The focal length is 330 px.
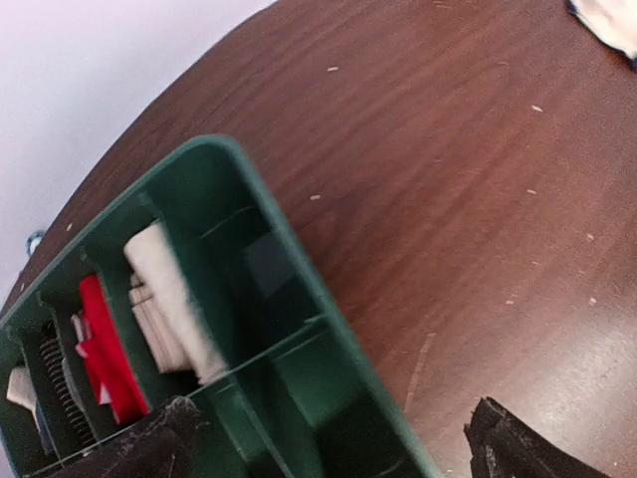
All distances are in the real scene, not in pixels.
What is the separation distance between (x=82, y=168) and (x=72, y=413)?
257mm

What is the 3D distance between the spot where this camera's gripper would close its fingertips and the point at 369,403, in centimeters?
12.0

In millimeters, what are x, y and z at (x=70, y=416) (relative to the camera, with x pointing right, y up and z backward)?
(-195, -127, -181)

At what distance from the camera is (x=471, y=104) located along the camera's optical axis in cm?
23.6

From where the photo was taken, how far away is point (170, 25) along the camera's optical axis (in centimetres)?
25.6

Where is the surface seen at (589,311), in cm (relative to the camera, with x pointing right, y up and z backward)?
(18.8, -4.4, -18.7)

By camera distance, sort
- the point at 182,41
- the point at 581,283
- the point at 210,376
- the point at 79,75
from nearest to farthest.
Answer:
the point at 210,376, the point at 581,283, the point at 79,75, the point at 182,41

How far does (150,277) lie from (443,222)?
194 mm

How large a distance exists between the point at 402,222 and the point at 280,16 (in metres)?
0.26

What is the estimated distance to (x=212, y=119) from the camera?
0.28 metres

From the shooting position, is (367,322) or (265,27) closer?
(367,322)

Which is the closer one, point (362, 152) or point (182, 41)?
point (362, 152)

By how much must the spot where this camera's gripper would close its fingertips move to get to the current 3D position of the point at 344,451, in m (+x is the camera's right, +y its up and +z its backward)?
(0.011, -0.082, -0.102)

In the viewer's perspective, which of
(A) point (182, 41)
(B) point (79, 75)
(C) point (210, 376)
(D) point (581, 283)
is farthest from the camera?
(A) point (182, 41)

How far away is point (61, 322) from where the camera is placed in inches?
7.34

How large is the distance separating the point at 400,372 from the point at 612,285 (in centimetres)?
17.4

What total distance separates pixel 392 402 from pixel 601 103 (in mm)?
311

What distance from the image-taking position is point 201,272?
0.648 ft

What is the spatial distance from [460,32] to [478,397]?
0.31m

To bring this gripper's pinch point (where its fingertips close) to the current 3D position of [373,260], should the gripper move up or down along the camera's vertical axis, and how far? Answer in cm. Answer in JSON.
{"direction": "up", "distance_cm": 4.5}

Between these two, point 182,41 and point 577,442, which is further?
point 182,41

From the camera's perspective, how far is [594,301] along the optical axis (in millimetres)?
187

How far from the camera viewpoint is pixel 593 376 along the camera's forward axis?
0.18 meters

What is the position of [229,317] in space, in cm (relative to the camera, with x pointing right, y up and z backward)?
(-6.1, -4.2, -19.9)

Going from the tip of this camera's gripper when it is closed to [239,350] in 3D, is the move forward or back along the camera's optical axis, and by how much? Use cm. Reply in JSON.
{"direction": "forward", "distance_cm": 8.9}

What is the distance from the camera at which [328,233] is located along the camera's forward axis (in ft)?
0.76

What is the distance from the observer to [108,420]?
0.566 ft
